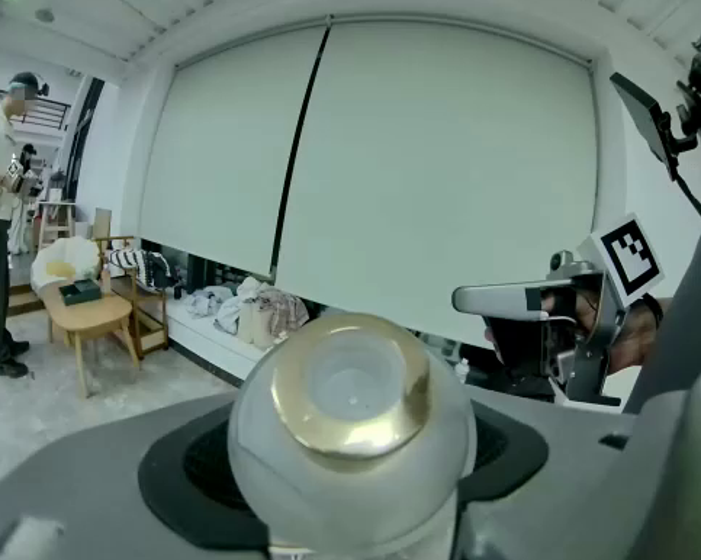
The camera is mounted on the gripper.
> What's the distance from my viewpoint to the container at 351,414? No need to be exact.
0.07 metres
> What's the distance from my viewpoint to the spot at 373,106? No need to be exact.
1.07 metres
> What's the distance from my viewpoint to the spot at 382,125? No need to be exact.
1.07 metres
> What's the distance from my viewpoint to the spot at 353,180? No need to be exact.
1.15 metres
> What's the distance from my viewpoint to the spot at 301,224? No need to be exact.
1.27 metres
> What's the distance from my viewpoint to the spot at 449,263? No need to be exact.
1.08 metres
